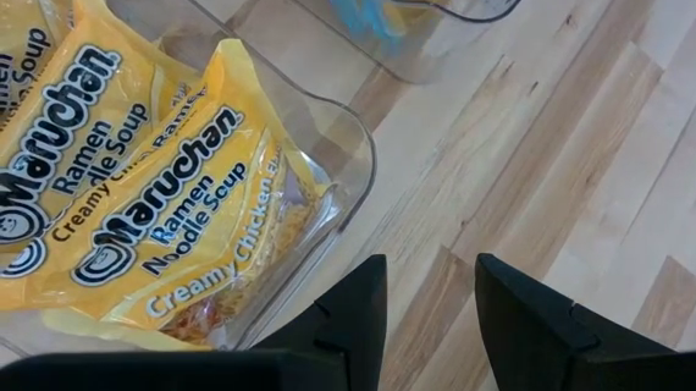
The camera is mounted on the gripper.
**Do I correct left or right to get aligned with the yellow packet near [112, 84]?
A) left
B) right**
A

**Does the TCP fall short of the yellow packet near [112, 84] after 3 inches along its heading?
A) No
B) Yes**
B

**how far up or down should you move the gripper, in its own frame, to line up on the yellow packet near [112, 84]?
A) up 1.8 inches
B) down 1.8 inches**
A

